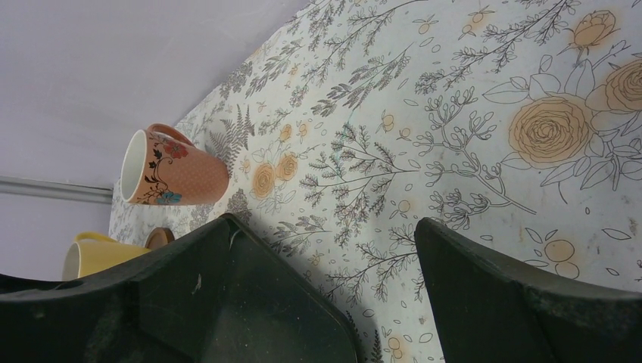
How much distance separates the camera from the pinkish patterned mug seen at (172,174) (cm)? Roughly 35.5 cm.
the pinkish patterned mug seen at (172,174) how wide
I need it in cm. Probably around 11.7 cm.
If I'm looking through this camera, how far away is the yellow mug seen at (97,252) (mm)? 424 mm from the camera.
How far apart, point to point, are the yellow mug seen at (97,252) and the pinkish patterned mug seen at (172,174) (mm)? My estimate is 180 mm.
